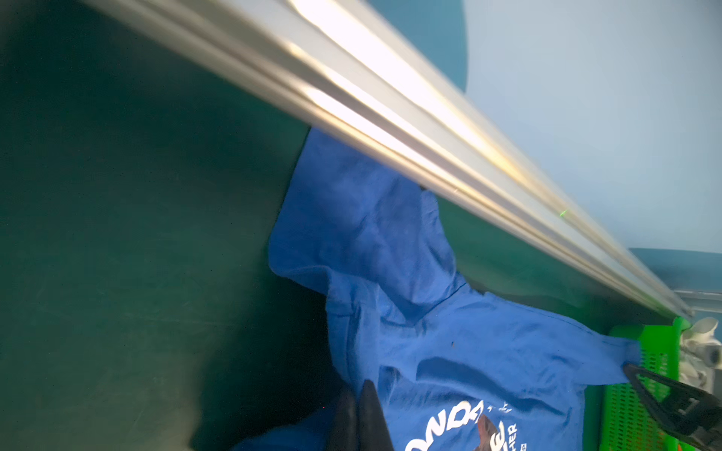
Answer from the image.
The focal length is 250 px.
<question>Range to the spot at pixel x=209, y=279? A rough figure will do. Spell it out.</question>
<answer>fourteen centimetres</answer>
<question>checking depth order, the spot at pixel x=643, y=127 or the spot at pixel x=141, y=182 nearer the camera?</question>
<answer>the spot at pixel x=141, y=182</answer>
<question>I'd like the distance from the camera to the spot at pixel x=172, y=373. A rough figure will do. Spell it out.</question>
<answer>thirteen centimetres</answer>
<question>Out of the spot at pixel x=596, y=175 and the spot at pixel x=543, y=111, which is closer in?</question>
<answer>the spot at pixel x=543, y=111</answer>
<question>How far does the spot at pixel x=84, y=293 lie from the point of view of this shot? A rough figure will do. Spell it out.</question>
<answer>twelve centimetres</answer>
